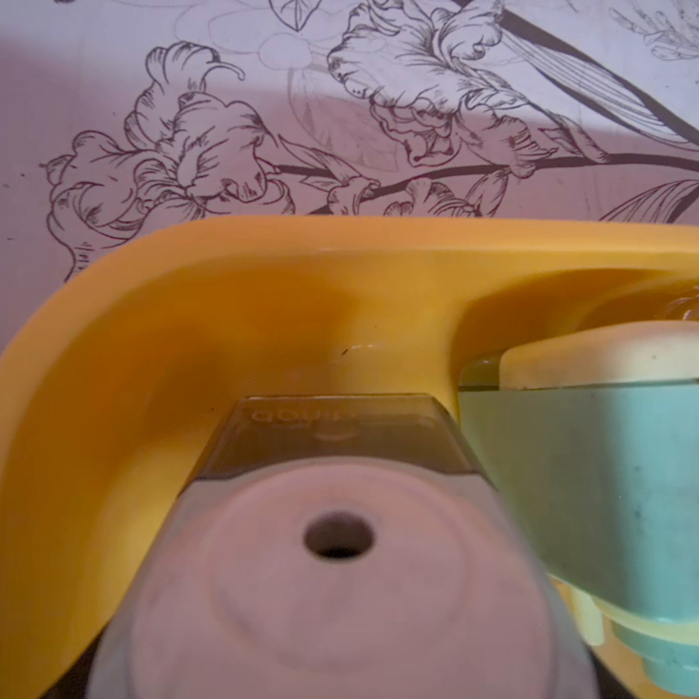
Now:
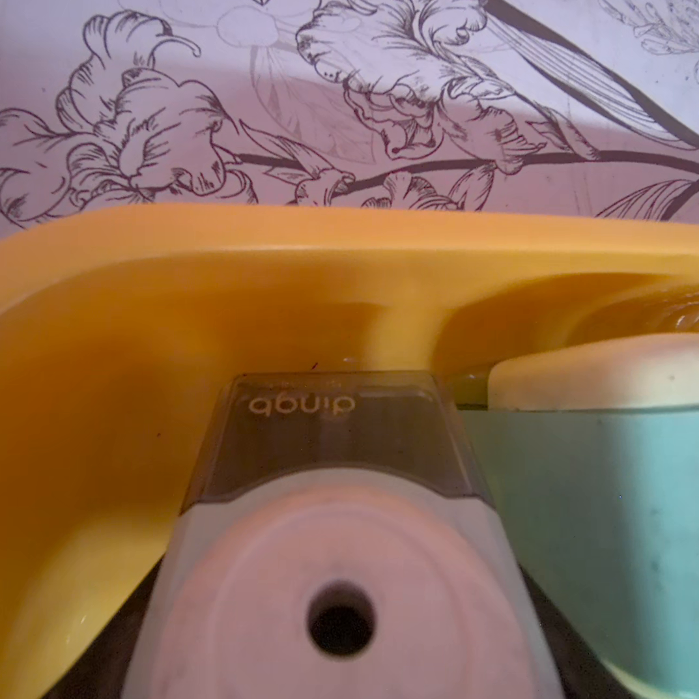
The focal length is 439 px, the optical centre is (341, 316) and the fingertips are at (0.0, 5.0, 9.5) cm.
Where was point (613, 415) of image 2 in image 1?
[603, 389]
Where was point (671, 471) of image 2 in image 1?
[653, 435]
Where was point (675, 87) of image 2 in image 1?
[685, 91]
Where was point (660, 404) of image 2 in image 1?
[644, 379]
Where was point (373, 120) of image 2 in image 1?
[396, 131]
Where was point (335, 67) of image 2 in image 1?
[362, 84]
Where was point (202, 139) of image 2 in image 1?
[247, 152]
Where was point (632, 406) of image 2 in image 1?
[620, 381]
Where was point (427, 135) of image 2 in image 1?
[446, 143]
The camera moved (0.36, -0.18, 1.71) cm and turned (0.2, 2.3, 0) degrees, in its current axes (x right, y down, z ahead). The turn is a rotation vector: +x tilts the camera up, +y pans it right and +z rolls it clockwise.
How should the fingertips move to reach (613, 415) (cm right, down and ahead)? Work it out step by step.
In image 1: (603, 389)
Lens distortion: small
Without the rotation = (603, 389) rotated by (-0.2, -2.3, 0) degrees = (580, 389)
Parallax in x = 580 - 613 = -33 px
Pixels from centre = 580 - 341 = 239 px
Depth = (focal length * move right - pixels from centre * move ahead) / parallax = (439 * 0.36 - 239 * 1.71) / (-33) = (158.04 - 408.69) / (-33) = -250.65 / (-33) = 7.6 cm
Right of the camera = (x - centre x) * depth / focal length = (613 - 341) * 7.6 / 439 = 4.7 cm
Down from the camera = (y - centre y) * depth / focal length = (415 - 316) * 7.6 / 439 = 1.7 cm
Offset = (right, down, depth) - fingertips = (4.7, 1.7, 7.6) - (0.0, 5.0, 9.5) = (4.7, -3.3, -1.9) cm
Between the fingers? no
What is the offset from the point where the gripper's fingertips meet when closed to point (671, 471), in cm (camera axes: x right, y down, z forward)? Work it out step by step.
In image 1: (653, 435)
Lens distortion: small
Without the rotation = (653, 435) rotated by (-0.2, -2.3, 0) degrees = (627, 433)
Parallax in x = 627 - 671 = -44 px
Pixels from centre = 627 - 341 = 286 px
Depth = (focal length * move right - pixels from centre * move ahead) / parallax = (439 * 0.36 - 286 * 1.71) / (-44) = (158.04 - 489.06) / (-44) = -331.02 / (-44) = 7.5 cm
Right of the camera ≈ 5.7 cm
Down from the camera ≈ 2.5 cm
Offset = (right, down, depth) - fingertips = (5.7, 2.5, 7.5) - (0.0, 5.0, 9.5) = (5.7, -2.5, -2.0) cm
Between the fingers? no
